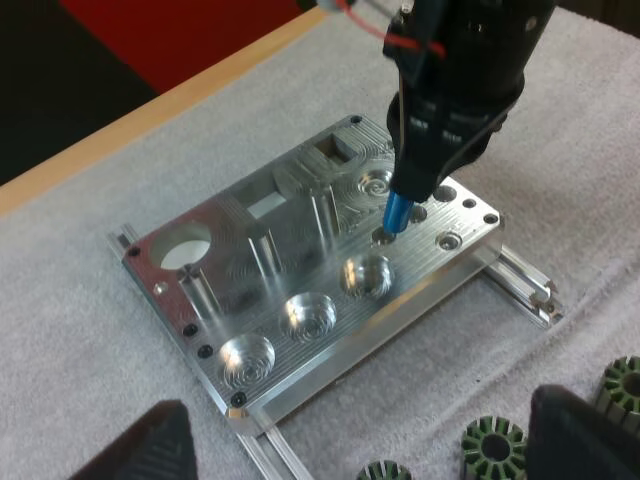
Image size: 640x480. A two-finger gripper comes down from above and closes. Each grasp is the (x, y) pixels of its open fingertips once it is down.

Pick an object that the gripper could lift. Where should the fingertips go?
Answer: [[176, 313], [227, 286]]

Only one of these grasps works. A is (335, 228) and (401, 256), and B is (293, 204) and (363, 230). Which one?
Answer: B

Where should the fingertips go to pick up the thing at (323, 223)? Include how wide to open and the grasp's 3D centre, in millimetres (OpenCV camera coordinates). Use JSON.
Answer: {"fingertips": [[295, 207], [357, 232]], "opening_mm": 55, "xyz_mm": [-5, -23, 447]}

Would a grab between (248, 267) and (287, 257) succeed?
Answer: Yes

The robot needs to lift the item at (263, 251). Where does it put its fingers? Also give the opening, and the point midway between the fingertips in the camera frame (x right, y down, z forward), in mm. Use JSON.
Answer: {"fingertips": [[241, 267], [292, 250]], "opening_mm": 38, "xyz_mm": [-47, 6, 433]}

